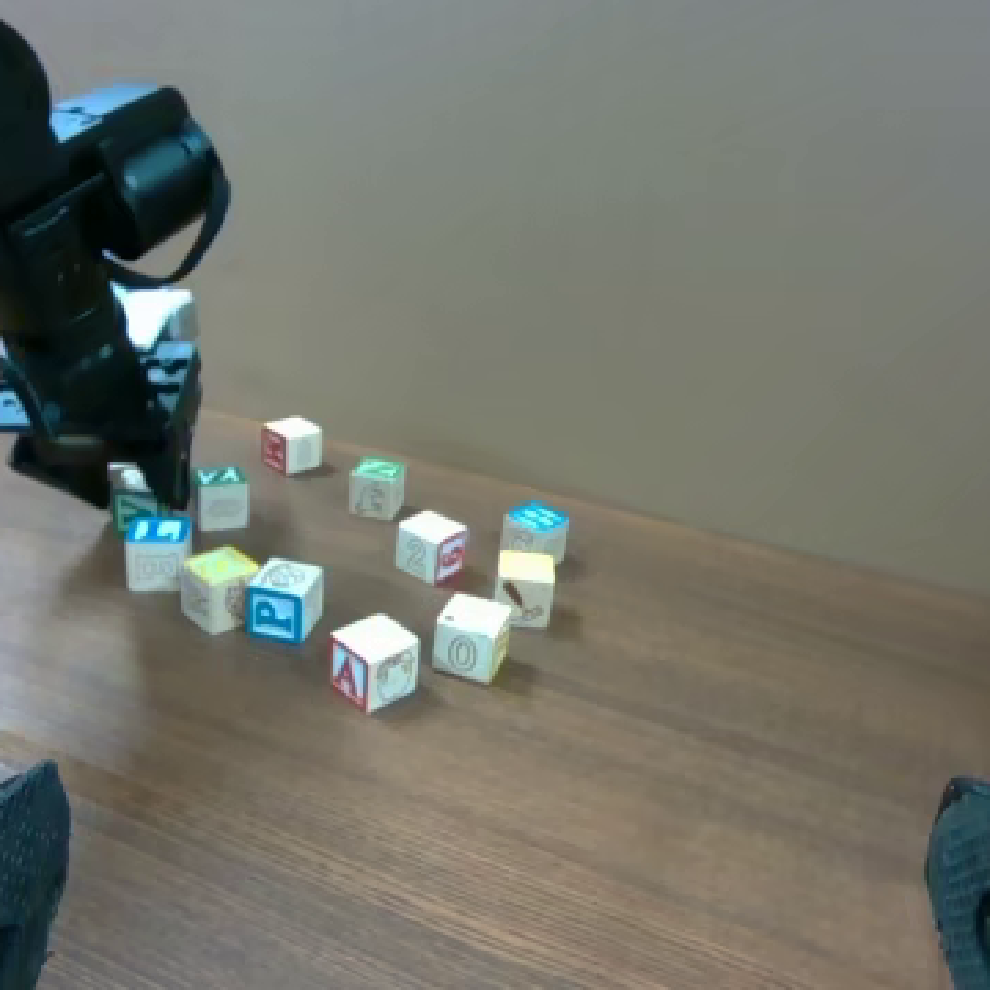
* **width of the cream cube seen at (468, 650):** 34 mm
* **gripper opening for the blue-edged cube seen at (284, 592):** 37 mm
